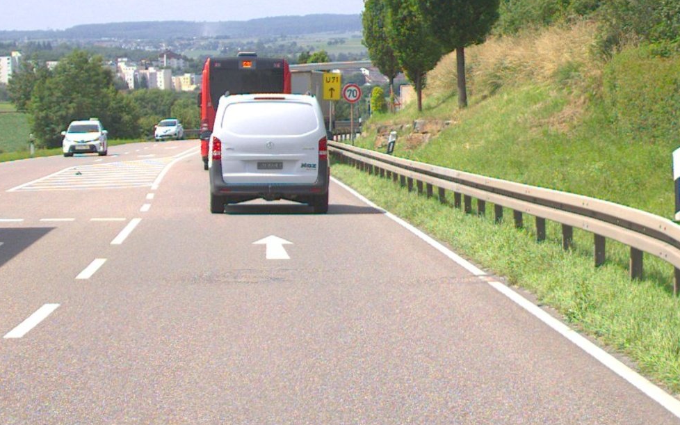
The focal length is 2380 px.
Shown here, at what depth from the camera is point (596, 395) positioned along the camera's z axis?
1290cm

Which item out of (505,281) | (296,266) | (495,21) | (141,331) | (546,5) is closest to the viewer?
(141,331)

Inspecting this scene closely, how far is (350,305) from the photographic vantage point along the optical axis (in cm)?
1917

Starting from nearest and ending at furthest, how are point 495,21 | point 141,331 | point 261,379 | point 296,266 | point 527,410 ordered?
1. point 527,410
2. point 261,379
3. point 141,331
4. point 296,266
5. point 495,21

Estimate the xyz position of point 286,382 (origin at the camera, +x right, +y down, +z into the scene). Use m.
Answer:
(-0.31, 0.96, 13.62)

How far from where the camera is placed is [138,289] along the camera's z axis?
2074 centimetres

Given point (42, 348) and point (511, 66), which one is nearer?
point (42, 348)

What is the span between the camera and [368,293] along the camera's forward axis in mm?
20463

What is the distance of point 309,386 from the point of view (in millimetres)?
13357

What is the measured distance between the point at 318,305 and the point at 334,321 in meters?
1.46

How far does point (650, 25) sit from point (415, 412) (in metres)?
41.8

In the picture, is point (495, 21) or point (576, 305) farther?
point (495, 21)

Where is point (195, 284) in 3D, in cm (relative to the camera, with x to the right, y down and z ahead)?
(-131, 65, 2172)

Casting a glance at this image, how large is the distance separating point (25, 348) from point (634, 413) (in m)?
4.96

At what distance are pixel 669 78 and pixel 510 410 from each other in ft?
111

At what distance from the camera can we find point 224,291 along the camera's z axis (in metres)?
20.6

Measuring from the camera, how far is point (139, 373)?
14196 mm

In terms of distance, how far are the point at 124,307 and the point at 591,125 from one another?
3413 cm

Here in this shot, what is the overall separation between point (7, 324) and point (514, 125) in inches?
1552

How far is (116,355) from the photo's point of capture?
15133mm

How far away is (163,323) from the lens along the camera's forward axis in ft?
57.2

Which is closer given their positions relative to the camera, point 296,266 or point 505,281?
point 505,281

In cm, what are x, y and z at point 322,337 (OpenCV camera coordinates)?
(-12, 85, 1639)
